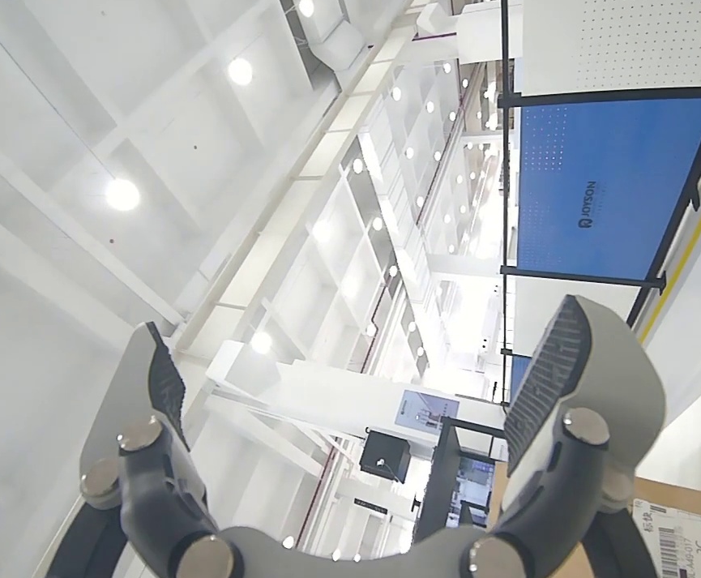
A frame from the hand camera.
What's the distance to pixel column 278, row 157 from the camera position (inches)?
200.1 inches
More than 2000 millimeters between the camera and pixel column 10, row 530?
Yes
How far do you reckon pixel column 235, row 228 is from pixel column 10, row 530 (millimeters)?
3537 millimeters
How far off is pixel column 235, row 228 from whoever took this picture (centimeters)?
477.5 centimeters
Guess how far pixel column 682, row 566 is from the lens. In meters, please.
0.289 meters
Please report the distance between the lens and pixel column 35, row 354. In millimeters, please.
3625 millimeters
